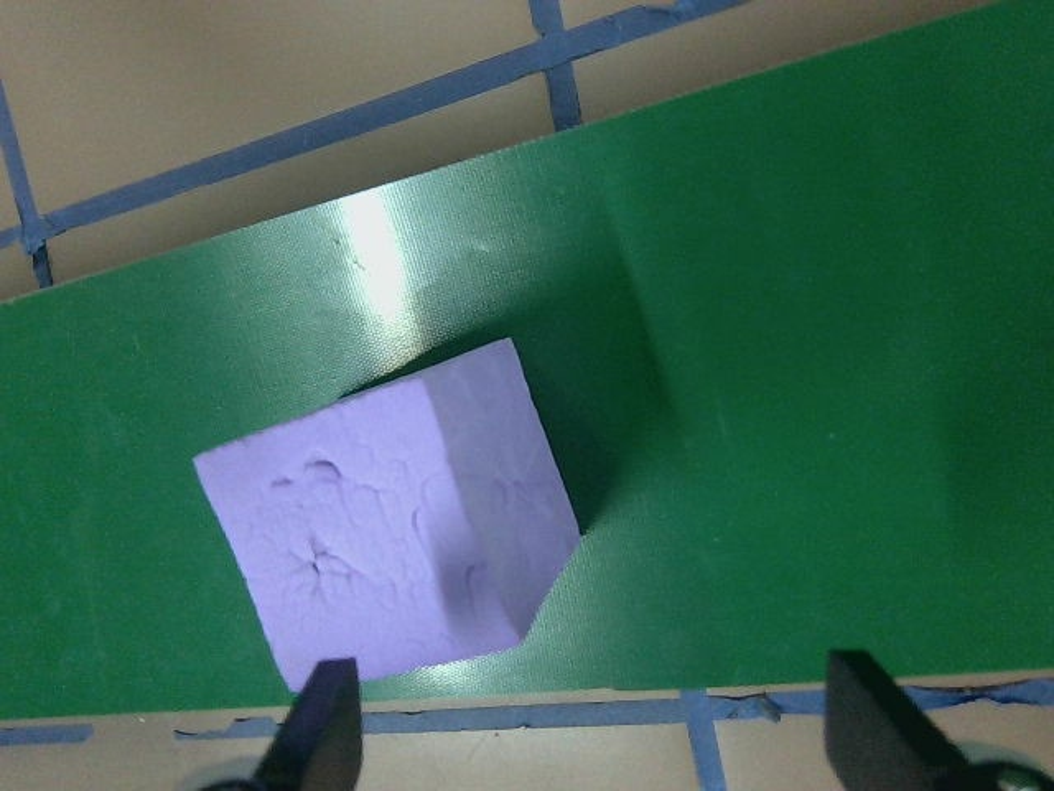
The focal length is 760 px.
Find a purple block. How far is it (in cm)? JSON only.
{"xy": [394, 513], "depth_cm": 15.9}
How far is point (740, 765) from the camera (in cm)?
28.3
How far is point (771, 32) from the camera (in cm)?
23.5
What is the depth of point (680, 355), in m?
0.198
